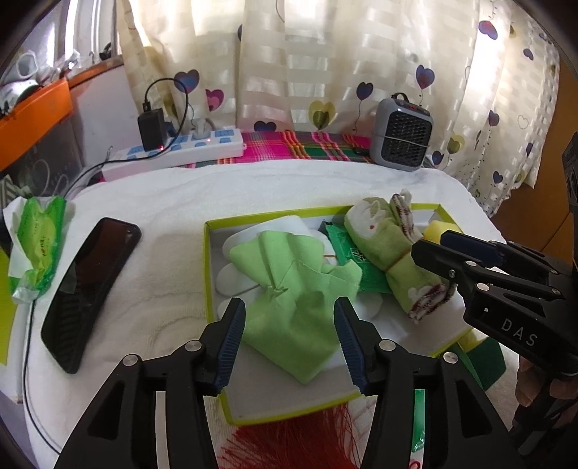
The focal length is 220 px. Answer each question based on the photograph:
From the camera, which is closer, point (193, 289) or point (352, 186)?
point (193, 289)

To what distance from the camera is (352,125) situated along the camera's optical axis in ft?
1.424

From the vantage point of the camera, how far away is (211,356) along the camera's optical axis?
0.071 meters

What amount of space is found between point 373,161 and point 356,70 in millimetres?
193

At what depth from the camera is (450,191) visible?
34.0 cm

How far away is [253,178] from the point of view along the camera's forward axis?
0.277 m

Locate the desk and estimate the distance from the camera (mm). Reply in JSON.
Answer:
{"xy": [173, 194], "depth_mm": 240}

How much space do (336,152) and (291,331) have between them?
363 millimetres

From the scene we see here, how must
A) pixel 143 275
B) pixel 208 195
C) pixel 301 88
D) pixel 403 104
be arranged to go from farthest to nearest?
pixel 301 88, pixel 403 104, pixel 208 195, pixel 143 275

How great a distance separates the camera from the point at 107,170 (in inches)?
10.35

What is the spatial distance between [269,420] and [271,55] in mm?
453

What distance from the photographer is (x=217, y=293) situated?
0.160 meters

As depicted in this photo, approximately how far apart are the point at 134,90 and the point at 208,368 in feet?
1.432

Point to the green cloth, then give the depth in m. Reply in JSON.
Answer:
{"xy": [289, 288], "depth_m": 0.139}

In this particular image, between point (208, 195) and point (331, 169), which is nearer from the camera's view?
point (208, 195)

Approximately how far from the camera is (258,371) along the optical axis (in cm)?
13.1

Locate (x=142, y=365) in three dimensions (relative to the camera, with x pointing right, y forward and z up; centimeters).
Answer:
(-5.6, 6.2, -4.6)

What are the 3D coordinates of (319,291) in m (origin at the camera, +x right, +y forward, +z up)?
(0.020, 0.137, -0.029)

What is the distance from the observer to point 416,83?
0.353 m
